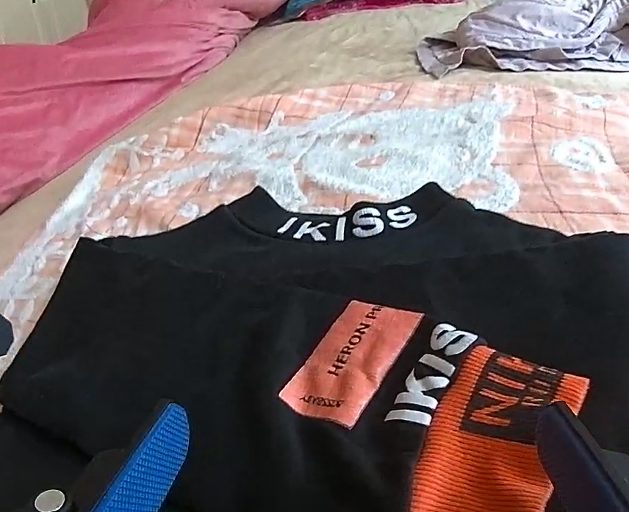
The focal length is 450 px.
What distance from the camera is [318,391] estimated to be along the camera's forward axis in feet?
0.621

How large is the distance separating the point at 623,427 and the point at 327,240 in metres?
0.205

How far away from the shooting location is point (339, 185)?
0.374 m

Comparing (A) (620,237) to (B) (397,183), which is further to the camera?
(B) (397,183)

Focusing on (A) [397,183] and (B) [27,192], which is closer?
(A) [397,183]

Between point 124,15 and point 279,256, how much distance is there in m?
1.340

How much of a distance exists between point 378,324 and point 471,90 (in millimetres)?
425

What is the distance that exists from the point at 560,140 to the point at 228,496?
1.297 feet

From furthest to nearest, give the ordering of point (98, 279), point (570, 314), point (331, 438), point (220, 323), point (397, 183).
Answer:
point (397, 183) → point (98, 279) → point (220, 323) → point (570, 314) → point (331, 438)

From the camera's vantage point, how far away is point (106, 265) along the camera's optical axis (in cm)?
30.7

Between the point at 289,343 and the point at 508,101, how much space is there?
40.5 cm

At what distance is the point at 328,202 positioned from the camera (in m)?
0.357

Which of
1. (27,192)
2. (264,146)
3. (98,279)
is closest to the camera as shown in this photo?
(98,279)

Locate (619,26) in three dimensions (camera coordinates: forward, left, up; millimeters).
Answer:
(570, -506, 410)

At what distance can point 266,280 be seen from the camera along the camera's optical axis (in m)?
0.268

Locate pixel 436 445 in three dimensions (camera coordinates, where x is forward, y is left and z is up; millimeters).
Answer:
(151, -44, -70)

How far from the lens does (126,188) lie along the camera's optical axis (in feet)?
1.611

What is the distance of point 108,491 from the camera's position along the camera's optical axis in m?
0.072

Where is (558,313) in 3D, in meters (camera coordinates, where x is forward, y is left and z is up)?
(0.194, -0.118, -0.027)

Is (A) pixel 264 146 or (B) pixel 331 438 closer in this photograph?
(B) pixel 331 438

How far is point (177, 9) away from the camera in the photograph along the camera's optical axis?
45.31 inches

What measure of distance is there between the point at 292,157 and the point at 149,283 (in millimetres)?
217

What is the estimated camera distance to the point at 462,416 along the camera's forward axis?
0.157 m
